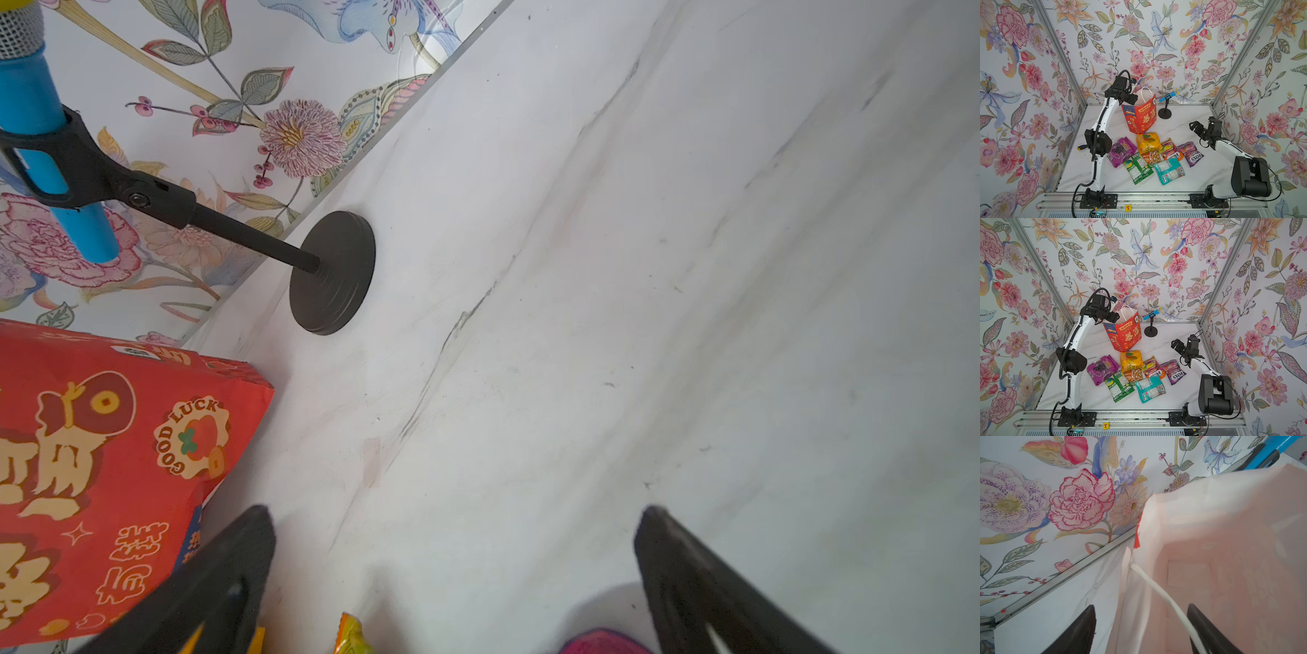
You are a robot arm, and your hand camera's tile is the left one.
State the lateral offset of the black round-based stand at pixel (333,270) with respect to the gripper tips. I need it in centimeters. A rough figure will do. Left 10 cm.
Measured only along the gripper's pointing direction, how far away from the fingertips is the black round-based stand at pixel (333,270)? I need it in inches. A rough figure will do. ~10 in.
